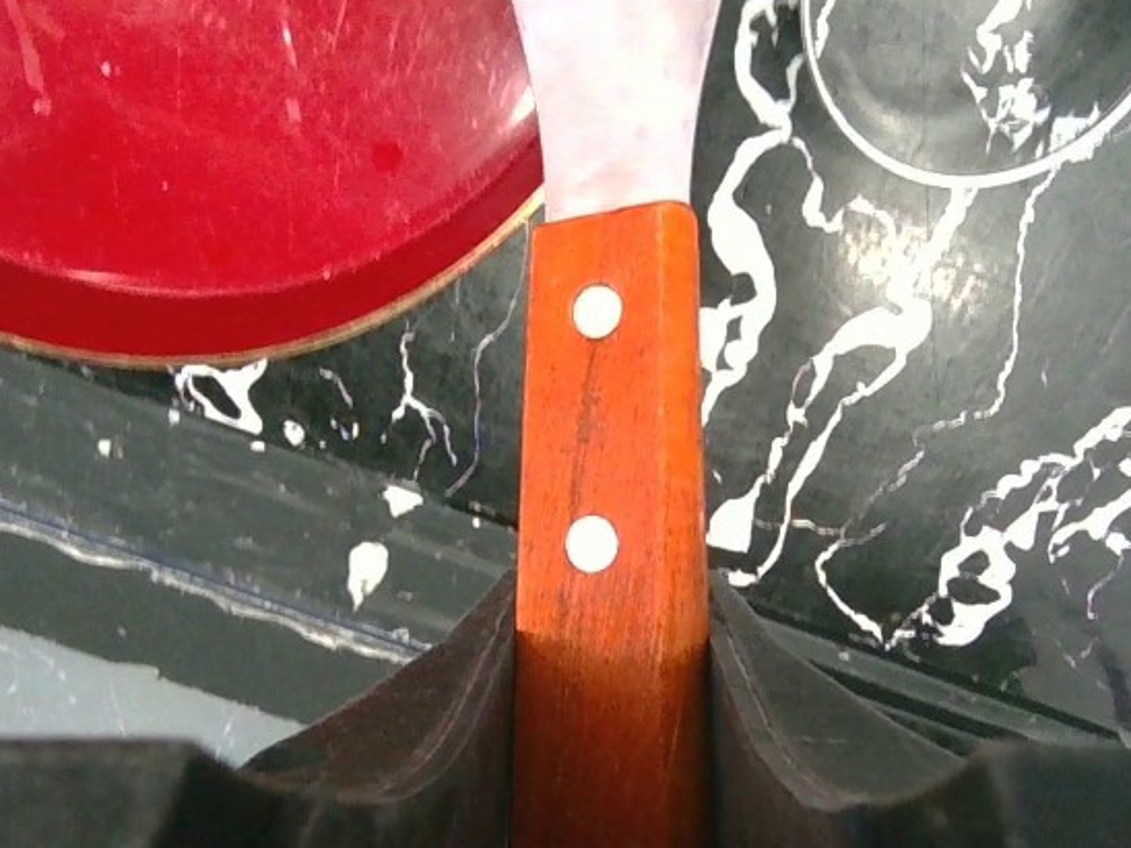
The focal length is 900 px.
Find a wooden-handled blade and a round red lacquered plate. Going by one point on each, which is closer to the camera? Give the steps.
Wooden-handled blade: pixel (607, 832), depth ~ 10.6 cm
Round red lacquered plate: pixel (151, 166), depth ~ 22.8 cm
Depths: 10.6 < 22.8
Answer: wooden-handled blade
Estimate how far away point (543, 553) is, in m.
0.114
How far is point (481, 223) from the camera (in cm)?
21.7
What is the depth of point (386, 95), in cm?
21.3
